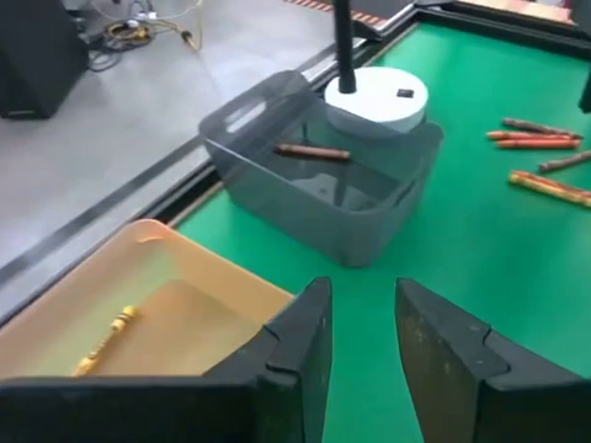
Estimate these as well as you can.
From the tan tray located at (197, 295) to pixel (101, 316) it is 0.075 m.
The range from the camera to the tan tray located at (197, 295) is 0.349 m.
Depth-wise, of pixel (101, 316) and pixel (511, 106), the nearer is pixel (101, 316).
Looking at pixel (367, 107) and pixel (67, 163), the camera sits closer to pixel (367, 107).
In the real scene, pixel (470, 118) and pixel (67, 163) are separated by 1.919 m, point to point.
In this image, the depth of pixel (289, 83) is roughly 0.423 m.
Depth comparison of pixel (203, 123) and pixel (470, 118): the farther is pixel (470, 118).
